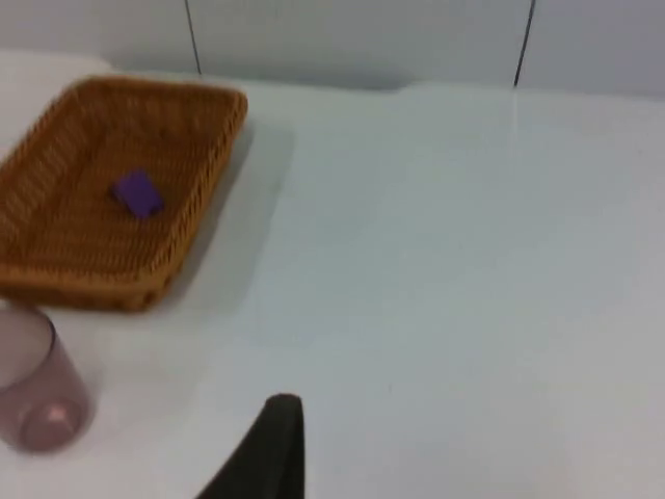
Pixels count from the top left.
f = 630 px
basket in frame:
yes
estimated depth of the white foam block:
not in view
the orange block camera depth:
orange block not found
